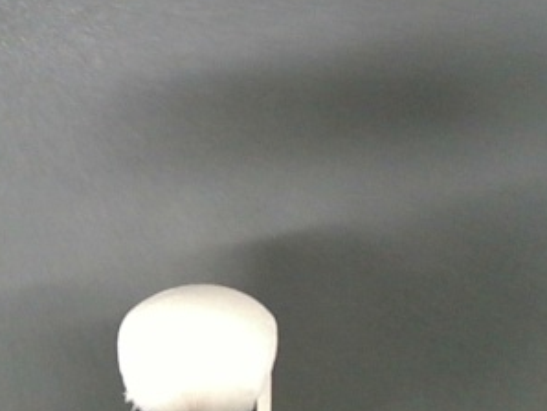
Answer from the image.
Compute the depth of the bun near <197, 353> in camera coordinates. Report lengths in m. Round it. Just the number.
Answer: 0.14
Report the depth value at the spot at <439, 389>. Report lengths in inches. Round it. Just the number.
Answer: 9
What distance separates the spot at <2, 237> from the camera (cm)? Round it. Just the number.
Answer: 20
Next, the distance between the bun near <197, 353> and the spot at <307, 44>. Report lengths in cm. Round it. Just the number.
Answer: 10
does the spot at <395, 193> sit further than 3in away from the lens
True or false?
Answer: true
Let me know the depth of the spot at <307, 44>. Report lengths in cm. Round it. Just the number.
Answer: 20
